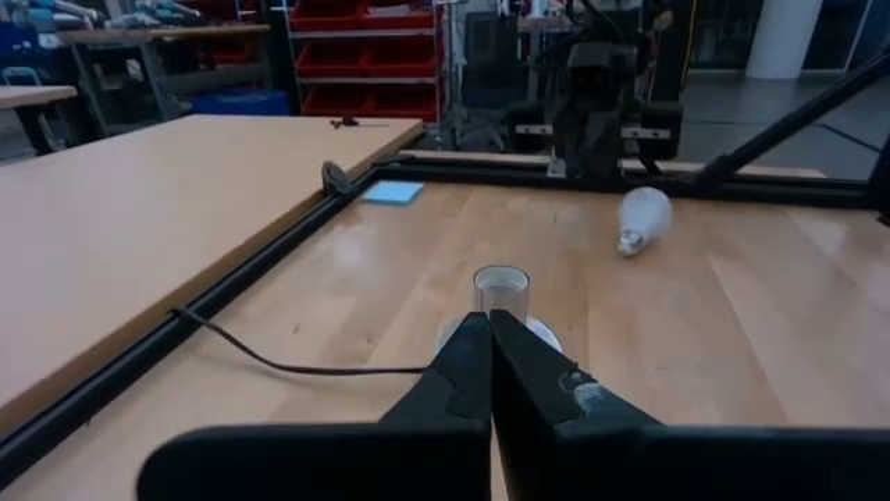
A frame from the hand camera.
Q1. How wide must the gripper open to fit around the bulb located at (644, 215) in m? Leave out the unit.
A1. 0.054

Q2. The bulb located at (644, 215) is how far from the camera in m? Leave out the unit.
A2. 0.494

